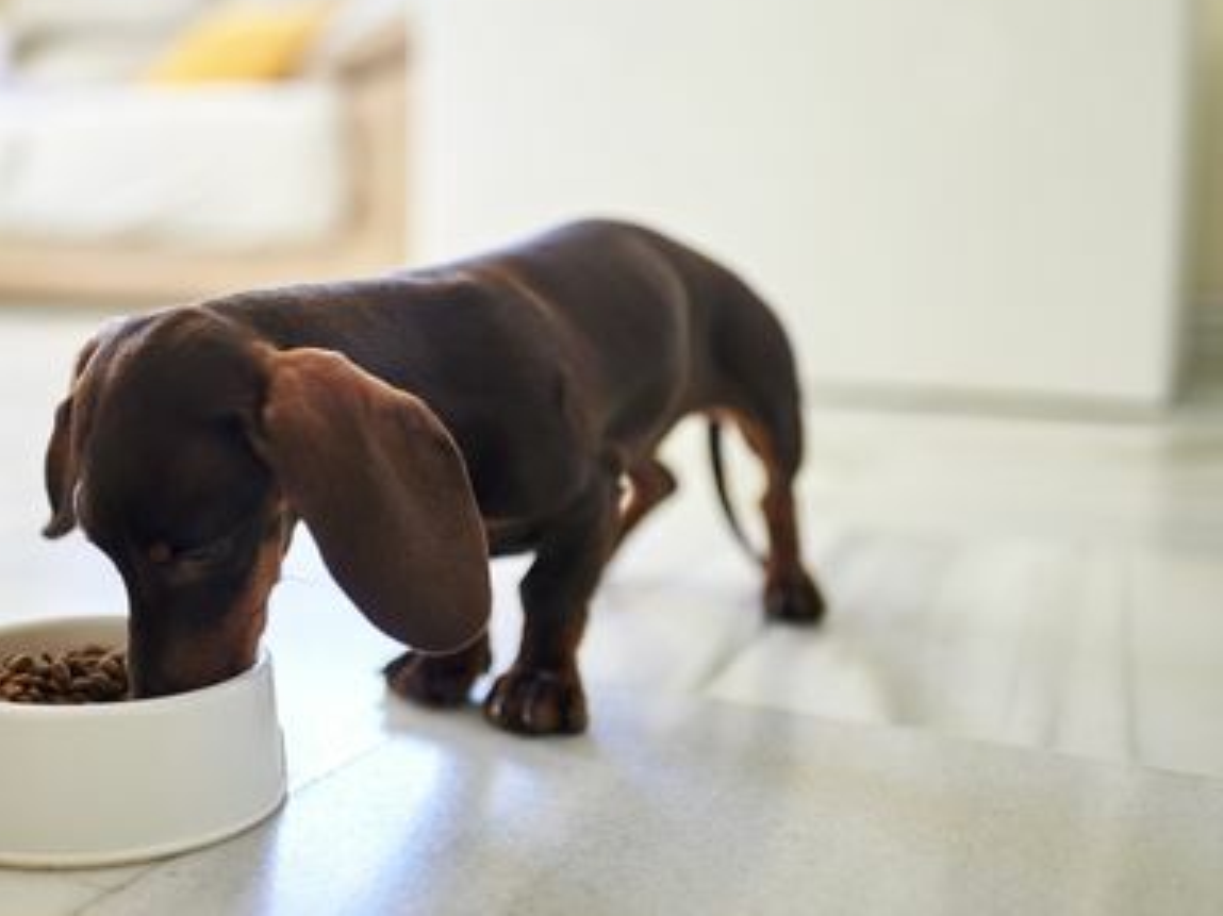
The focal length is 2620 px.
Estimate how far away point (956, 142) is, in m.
2.328
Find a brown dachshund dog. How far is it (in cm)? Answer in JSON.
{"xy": [423, 451], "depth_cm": 117.1}
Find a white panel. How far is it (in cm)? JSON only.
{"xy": [857, 157], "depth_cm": 236.4}
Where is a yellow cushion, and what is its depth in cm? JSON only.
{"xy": [241, 46], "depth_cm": 344.2}
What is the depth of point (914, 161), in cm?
234.4
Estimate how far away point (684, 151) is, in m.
2.441
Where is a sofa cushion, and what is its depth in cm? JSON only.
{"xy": [71, 167], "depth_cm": 332.9}
